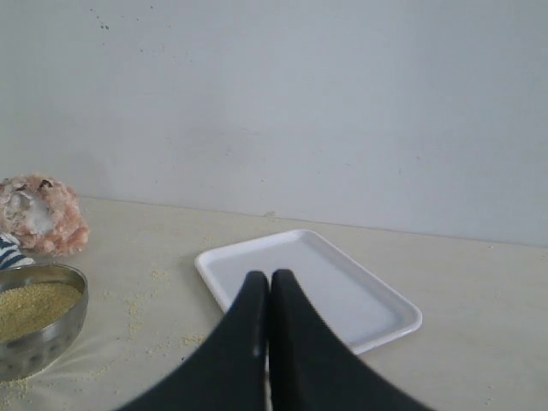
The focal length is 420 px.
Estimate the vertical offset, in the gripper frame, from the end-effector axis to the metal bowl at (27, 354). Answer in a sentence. That's 0.192 m down, gripper frame.
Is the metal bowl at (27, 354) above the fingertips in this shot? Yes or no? No.
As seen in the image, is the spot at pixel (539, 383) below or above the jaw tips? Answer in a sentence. The spot at pixel (539, 383) appears below the jaw tips in the image.
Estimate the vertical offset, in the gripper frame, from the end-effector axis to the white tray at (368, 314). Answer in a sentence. That's 0.231 m down, gripper frame.
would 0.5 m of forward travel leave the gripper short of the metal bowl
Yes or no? No.
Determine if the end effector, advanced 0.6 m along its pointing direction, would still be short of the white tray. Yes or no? No.
